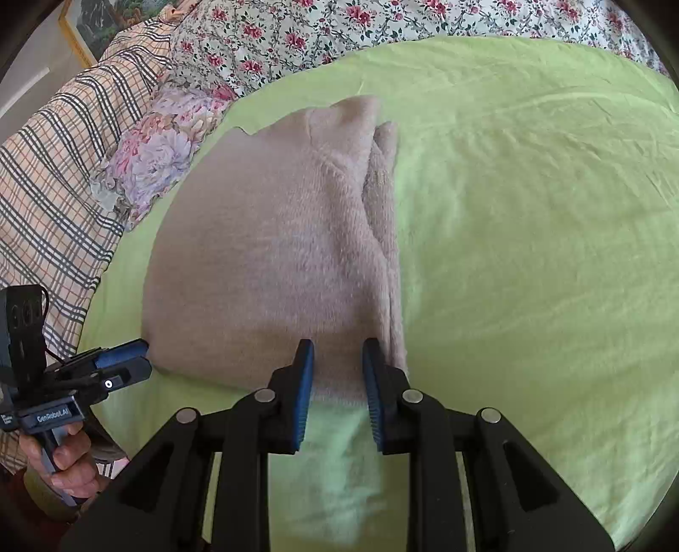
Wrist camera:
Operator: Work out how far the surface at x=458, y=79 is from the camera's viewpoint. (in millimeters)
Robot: 255
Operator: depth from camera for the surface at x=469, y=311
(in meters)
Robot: 0.122
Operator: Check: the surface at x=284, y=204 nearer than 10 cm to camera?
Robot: No
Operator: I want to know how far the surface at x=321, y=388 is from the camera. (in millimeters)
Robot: 118
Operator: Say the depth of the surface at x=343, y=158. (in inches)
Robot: 6.3
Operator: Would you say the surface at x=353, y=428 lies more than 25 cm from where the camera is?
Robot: No
